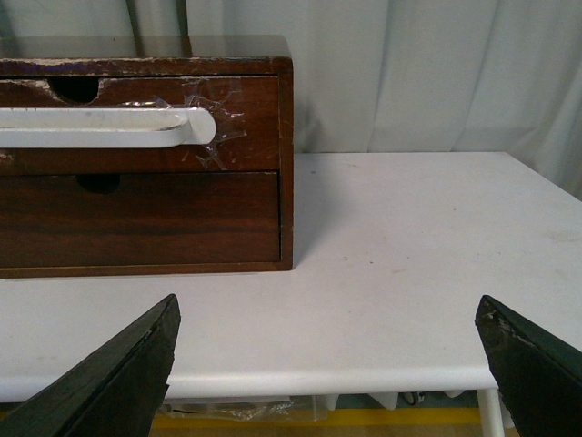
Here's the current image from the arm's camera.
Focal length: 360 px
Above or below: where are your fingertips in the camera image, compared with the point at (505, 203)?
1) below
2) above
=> 1
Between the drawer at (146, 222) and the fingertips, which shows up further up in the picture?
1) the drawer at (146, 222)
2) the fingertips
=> 1
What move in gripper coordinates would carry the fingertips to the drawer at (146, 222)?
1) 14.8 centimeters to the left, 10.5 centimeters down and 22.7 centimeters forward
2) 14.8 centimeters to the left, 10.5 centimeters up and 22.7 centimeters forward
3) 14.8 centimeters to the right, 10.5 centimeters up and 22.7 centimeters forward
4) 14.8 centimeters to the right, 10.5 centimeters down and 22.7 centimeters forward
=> 1
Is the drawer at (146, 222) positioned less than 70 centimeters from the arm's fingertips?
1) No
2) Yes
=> 2
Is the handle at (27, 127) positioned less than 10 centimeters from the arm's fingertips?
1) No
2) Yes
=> 1
